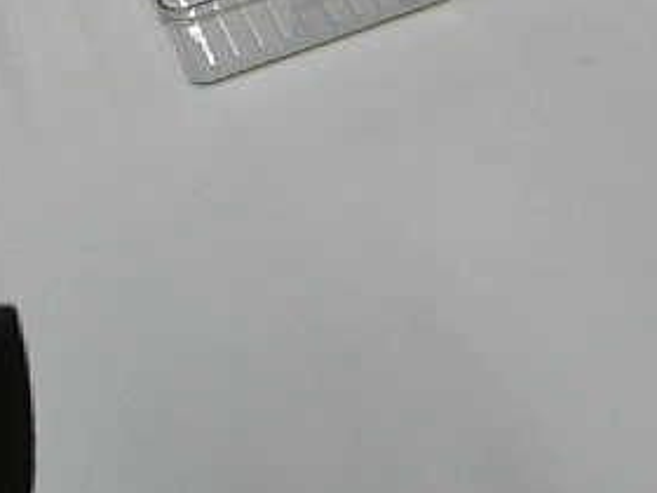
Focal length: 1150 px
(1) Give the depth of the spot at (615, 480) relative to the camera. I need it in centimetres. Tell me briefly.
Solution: The spot at (615, 480) is at a depth of 37.5 centimetres.
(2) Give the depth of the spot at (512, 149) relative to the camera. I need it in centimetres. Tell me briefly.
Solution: The spot at (512, 149) is at a depth of 44.5 centimetres.
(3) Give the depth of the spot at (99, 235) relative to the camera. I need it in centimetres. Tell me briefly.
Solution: The spot at (99, 235) is at a depth of 43.4 centimetres.
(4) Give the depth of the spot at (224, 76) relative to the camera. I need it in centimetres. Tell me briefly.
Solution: The spot at (224, 76) is at a depth of 47.1 centimetres.
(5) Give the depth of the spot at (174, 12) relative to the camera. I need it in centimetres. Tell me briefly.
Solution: The spot at (174, 12) is at a depth of 42.9 centimetres.
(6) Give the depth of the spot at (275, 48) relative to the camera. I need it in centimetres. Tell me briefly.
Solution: The spot at (275, 48) is at a depth of 47.0 centimetres.
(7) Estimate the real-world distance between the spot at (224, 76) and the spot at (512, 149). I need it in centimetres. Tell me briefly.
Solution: Straight-line distance, the spot at (224, 76) to the spot at (512, 149): 12.1 centimetres.
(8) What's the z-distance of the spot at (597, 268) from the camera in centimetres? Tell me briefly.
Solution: The spot at (597, 268) lies at roughly 41.5 centimetres from the camera.
